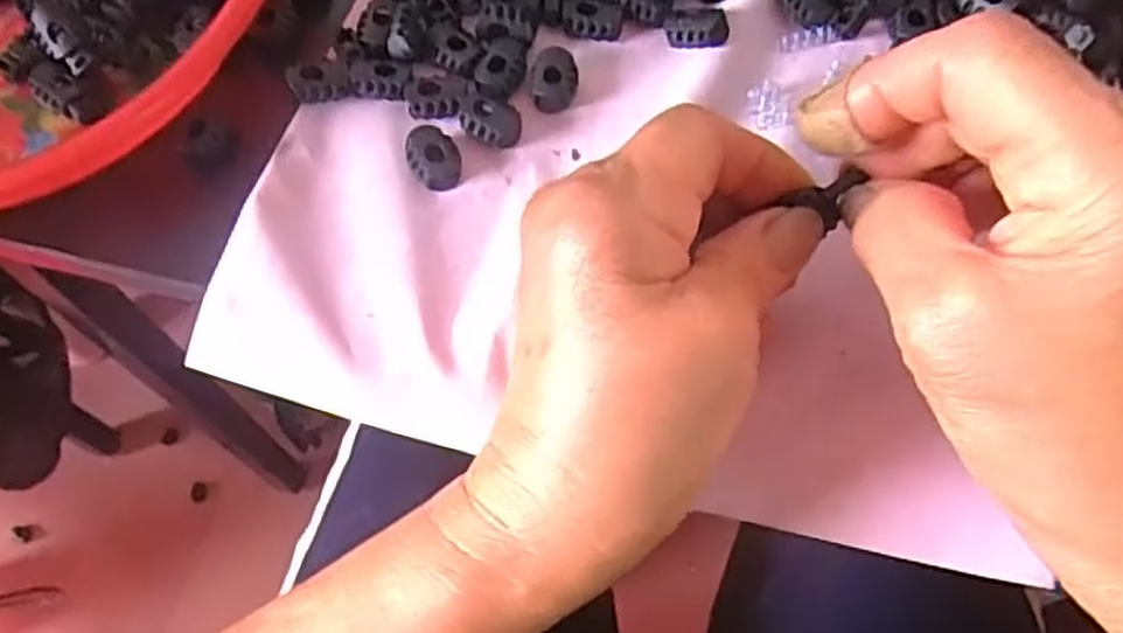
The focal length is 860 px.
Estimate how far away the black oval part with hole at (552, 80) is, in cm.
30.0
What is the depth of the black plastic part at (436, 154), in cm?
28.8
